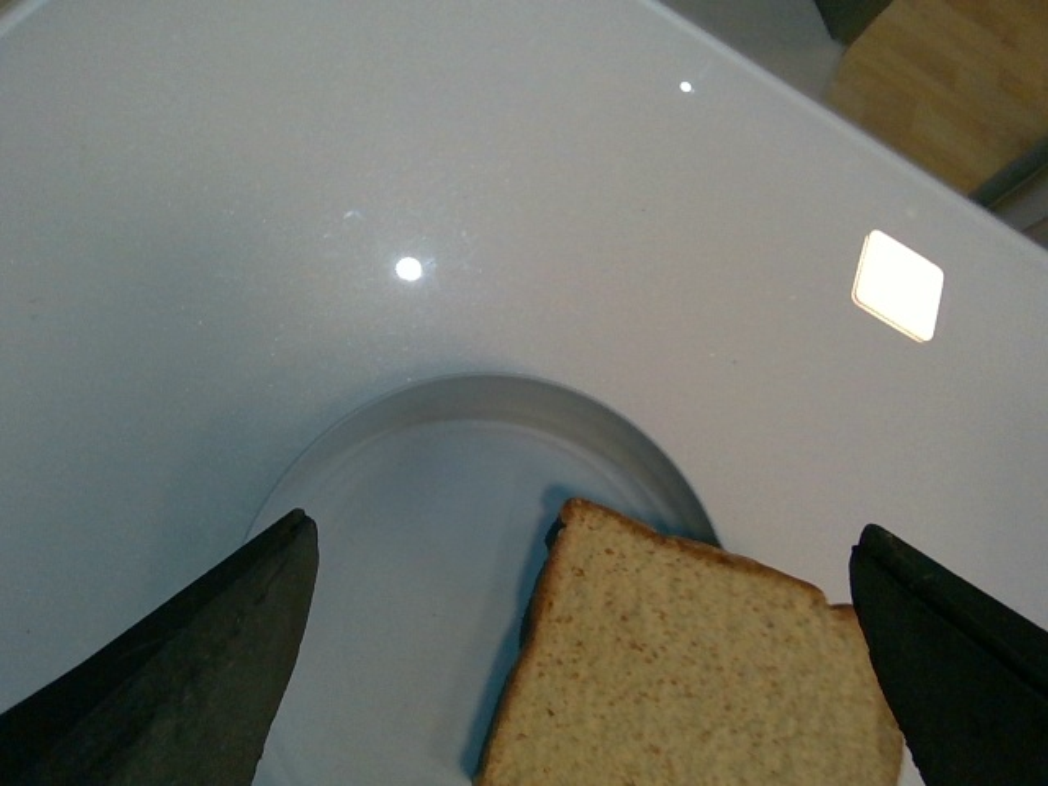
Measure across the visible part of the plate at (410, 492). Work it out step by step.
Physical size ≈ 17.8 cm
Opposite edges: (276, 725), (601, 406)
Size in pixels = √((601 − 276)² + (725 − 406)²) = 455 px
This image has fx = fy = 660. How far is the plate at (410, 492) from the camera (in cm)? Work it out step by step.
Distance from the camera = focal length × physical size / size in pixels = 660 × 17.8 / 455 = 25.8 cm
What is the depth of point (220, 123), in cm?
31.1
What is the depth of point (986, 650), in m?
0.075
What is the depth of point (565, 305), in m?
0.331
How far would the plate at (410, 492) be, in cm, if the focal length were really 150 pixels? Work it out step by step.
Distance from the camera = focal length × physical size / size in pixels = 150 × 17.8 / 455 = 5.9 cm
